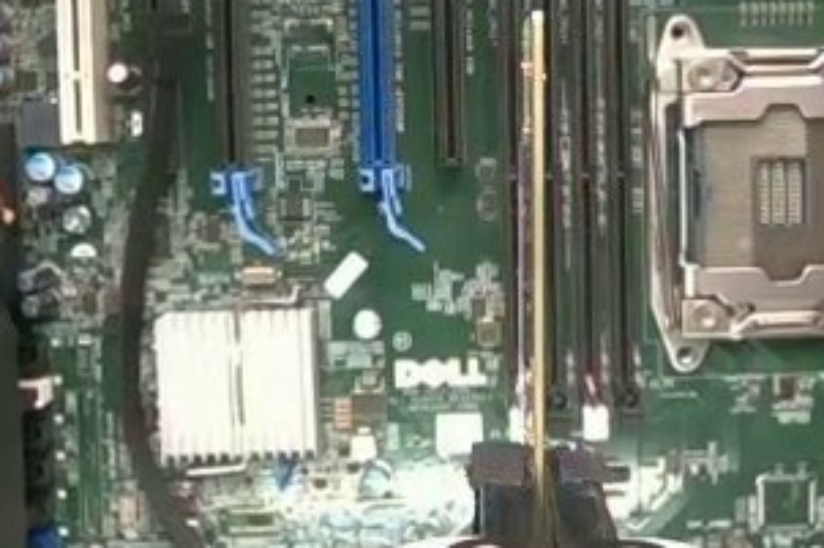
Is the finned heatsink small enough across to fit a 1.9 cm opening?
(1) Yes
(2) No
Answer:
2
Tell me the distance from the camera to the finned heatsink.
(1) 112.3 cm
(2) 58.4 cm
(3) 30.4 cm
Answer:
3
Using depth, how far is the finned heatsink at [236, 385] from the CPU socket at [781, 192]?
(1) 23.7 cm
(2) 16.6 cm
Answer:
2
